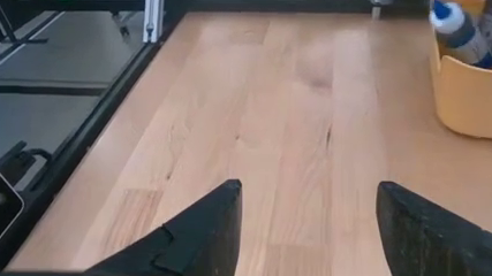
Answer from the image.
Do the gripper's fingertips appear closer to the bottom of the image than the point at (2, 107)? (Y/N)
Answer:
Y.
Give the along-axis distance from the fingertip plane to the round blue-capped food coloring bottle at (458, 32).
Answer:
29.0 cm.
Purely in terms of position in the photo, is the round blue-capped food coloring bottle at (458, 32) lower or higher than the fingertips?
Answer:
Higher.
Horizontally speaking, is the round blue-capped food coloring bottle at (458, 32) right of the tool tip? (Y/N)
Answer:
Y.
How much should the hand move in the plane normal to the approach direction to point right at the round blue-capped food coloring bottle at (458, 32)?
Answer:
Right: 16.9 cm, then up: 2.6 cm.
